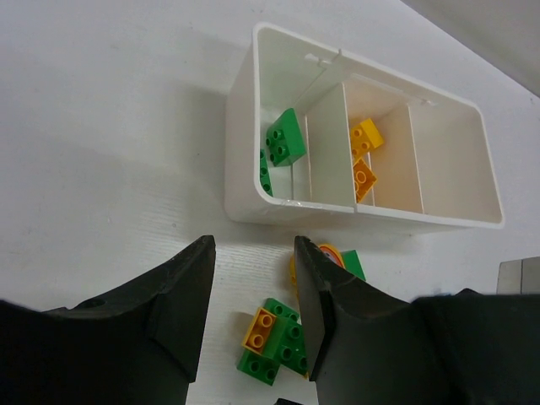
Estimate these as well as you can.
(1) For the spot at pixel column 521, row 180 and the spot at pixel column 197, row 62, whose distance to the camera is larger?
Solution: The farther one is the spot at pixel column 521, row 180.
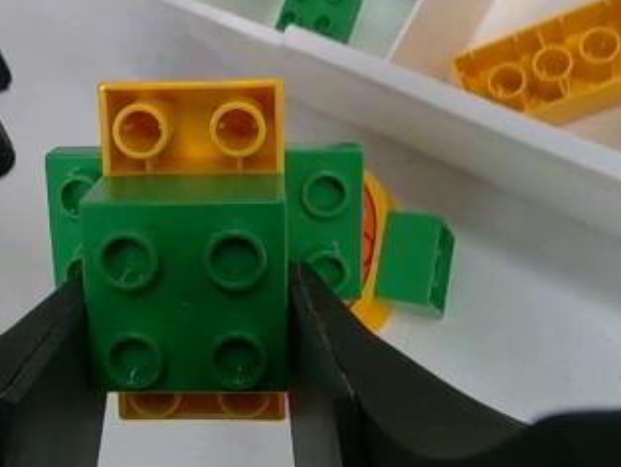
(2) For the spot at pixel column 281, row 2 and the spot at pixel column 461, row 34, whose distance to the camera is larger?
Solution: The farther one is the spot at pixel column 281, row 2.
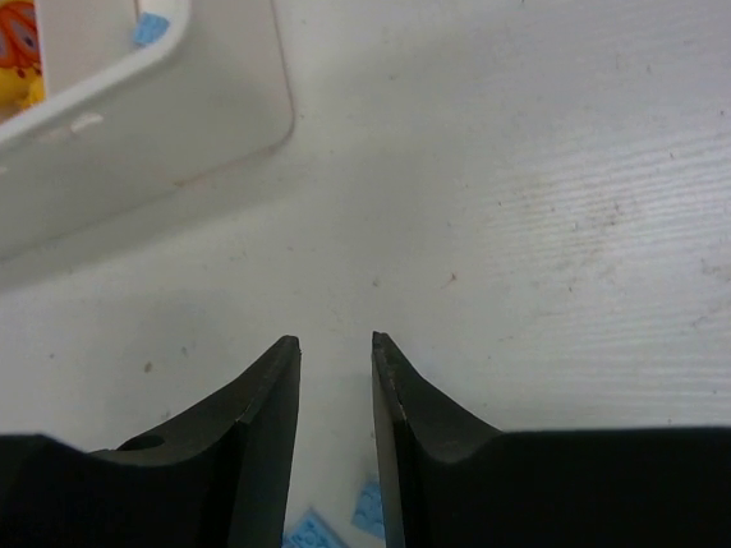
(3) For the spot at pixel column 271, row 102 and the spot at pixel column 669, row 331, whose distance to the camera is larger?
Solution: The farther one is the spot at pixel column 271, row 102.
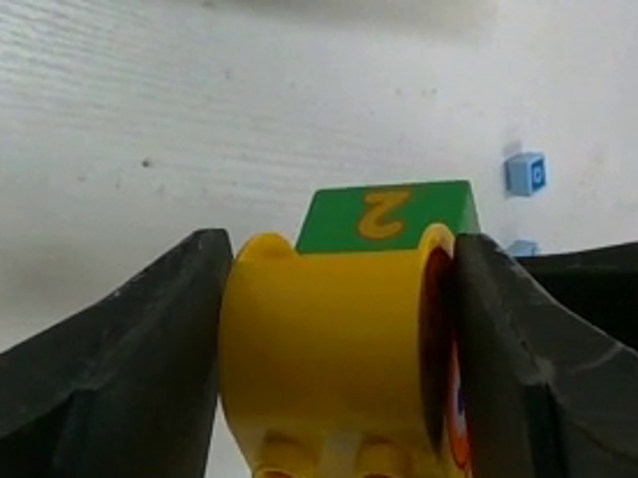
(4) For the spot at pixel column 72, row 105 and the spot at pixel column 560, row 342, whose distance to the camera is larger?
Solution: The farther one is the spot at pixel column 72, row 105.
